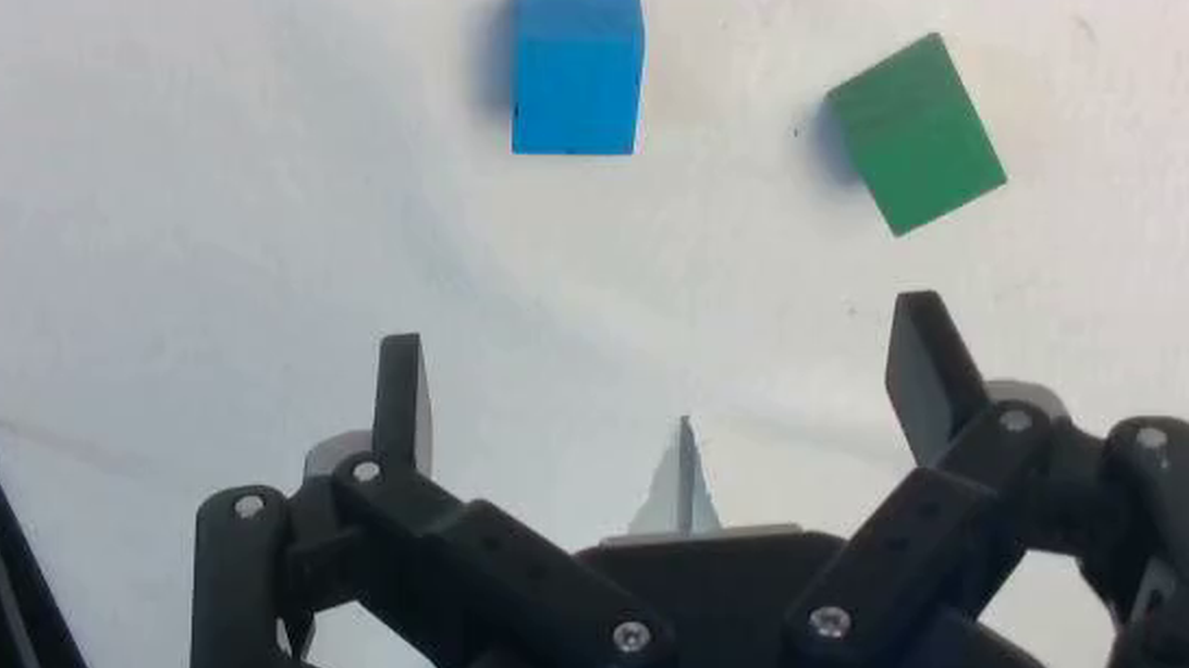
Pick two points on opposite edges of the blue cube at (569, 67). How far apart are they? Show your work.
Physical size ≈ 4.7 cm
Opposite edges: (517, 67), (641, 67)
Apparent size = 641 - 517 = 124 px
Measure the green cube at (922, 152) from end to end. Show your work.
Physical size ≈ 6.8 cm
Opposite edges: (878, 63), (951, 209)
Apparent size = sqrt((951 - 878)^2 + (209 - 63)^2) = 163 px
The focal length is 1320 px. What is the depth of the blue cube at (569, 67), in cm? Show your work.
Distance = focal length * physical size / apparent size = 1320 * 4.7 / 124 = 50.0 cm
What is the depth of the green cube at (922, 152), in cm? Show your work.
Distance = focal length * physical size / apparent size = 1320 * 6.8 / 163 = 55.1 cm
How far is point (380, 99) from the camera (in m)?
0.572
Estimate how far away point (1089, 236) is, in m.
0.616
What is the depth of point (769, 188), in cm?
59.9
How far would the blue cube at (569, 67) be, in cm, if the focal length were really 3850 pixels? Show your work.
Distance = focal length * physical size / apparent size = 3850 * 4.7 / 124 = 145.9 cm
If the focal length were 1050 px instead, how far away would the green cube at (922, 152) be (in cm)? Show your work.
Distance = focal length * physical size / apparent size = 1050 * 6.8 / 163 = 43.8 cm
